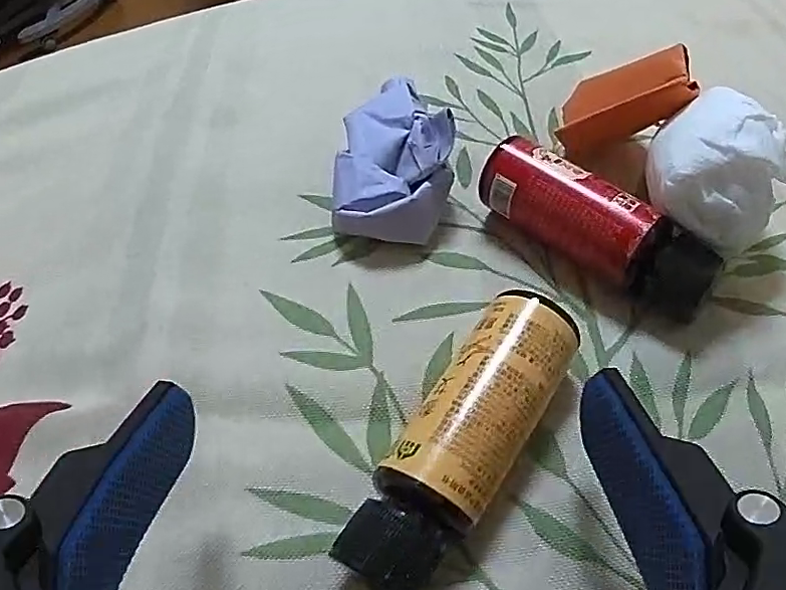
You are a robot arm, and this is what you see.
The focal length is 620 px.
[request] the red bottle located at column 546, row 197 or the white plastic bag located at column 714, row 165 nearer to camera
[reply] white plastic bag
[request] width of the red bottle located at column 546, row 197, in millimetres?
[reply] 23
